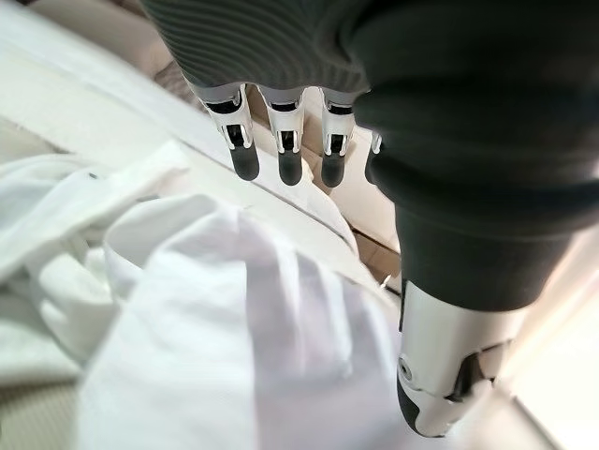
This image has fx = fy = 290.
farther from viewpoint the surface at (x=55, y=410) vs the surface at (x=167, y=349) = surface at (x=167, y=349)
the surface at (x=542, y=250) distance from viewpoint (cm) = 6.3
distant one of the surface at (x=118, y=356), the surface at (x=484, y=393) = surface at (x=118, y=356)
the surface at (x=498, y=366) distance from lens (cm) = 8.5
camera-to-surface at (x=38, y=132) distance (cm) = 31.0
